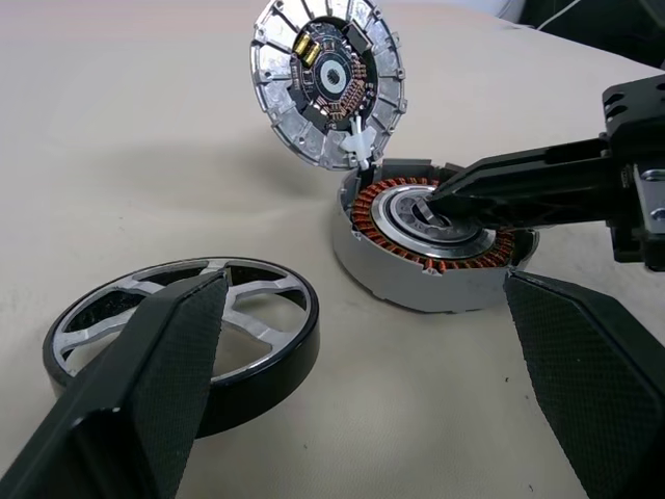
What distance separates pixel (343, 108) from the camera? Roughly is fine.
Close to 21cm.
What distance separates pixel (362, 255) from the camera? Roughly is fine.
Close to 18cm.
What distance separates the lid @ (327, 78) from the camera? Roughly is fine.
Close to 20cm.
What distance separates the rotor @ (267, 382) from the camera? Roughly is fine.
Close to 11cm.
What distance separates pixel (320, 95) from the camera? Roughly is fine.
Close to 20cm.
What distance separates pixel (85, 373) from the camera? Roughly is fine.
Close to 6cm.
